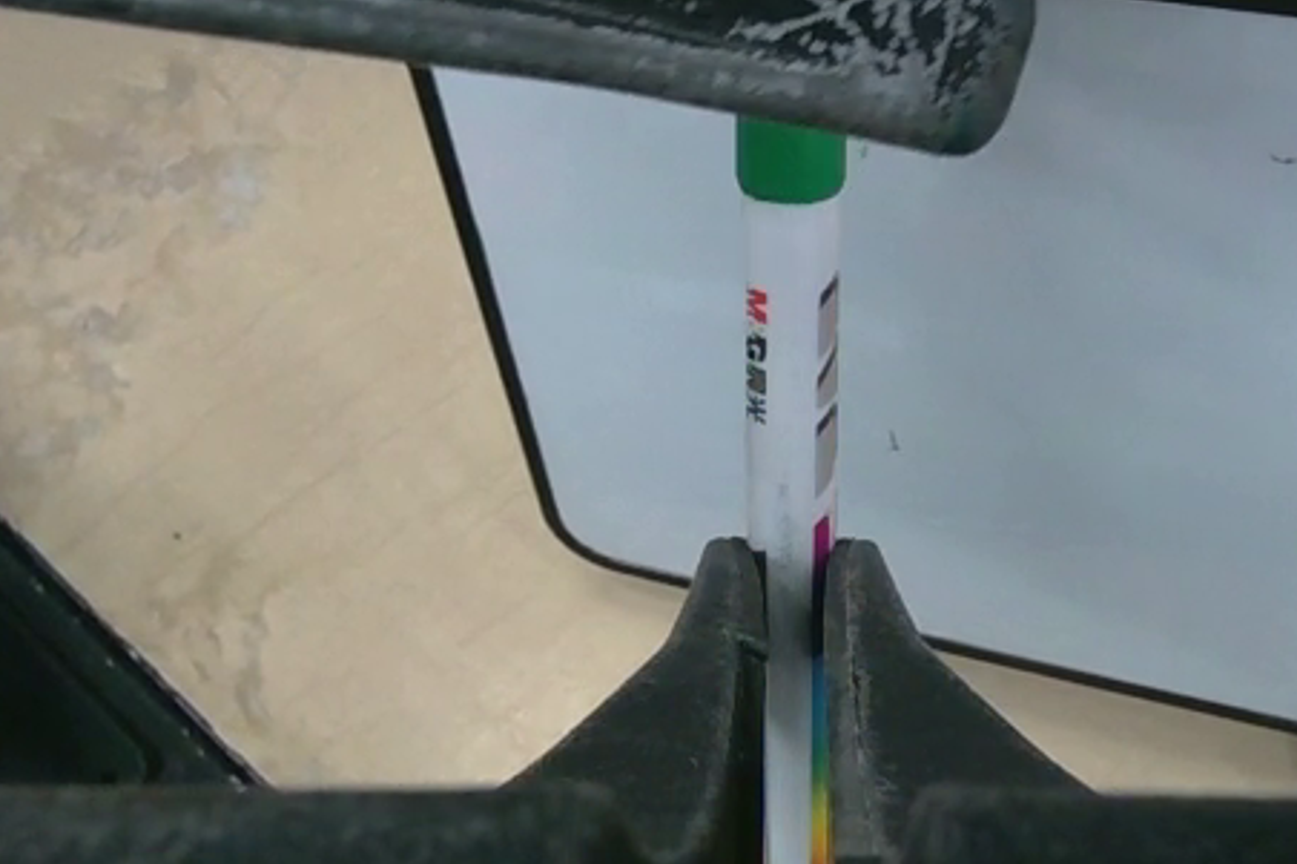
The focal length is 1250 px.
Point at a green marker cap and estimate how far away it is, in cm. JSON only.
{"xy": [793, 159], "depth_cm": 11.8}
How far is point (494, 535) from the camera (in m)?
0.418
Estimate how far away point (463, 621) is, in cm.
41.5
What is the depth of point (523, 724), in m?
0.406
